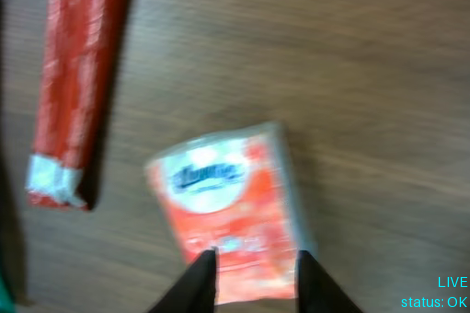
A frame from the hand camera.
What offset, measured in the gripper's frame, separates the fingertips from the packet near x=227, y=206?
Left by 0.5 inches, up by 0.1 inches and forward by 1.2 inches
